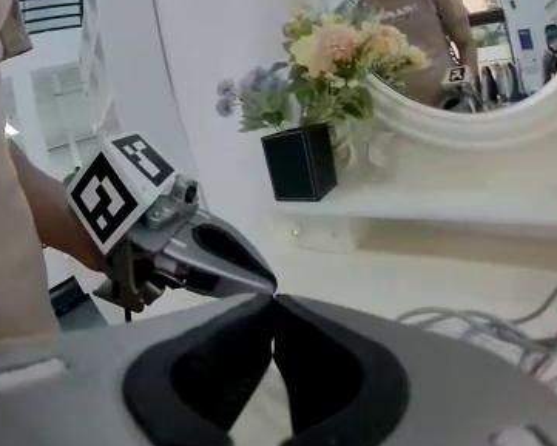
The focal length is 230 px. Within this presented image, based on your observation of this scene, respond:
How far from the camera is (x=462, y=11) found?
21.3 cm

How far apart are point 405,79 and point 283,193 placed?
318 mm

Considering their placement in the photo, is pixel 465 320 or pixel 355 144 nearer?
pixel 465 320

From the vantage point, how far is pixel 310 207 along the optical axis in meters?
0.372

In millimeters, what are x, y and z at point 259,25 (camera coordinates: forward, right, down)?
(406, -40, -439)

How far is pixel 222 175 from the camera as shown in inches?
32.73

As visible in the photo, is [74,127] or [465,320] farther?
[74,127]

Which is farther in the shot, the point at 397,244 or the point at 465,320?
the point at 397,244

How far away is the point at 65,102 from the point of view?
2.563m

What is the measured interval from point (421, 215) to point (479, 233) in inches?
5.94

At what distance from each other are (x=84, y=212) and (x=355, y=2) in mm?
468

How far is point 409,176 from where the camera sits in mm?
361

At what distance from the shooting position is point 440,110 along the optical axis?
0.280 m

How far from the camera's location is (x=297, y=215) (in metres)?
0.396

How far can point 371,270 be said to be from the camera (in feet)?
1.116

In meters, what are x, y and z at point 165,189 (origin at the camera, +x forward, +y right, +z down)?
(0.197, -0.102, -0.028)

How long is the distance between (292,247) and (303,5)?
1.483 ft
